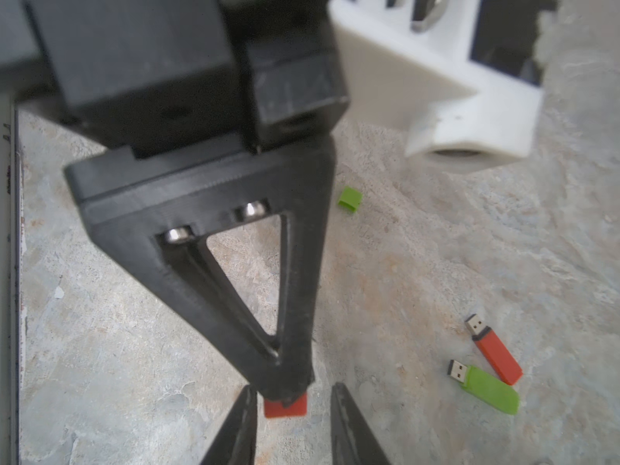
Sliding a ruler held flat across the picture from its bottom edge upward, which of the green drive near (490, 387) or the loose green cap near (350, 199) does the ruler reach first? The green drive
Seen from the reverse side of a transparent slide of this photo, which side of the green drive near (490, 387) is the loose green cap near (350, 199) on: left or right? Right
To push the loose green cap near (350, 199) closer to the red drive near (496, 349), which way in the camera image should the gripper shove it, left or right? Right
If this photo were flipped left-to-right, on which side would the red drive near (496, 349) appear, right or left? Left
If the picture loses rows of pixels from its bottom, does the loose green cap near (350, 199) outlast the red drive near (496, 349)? Yes
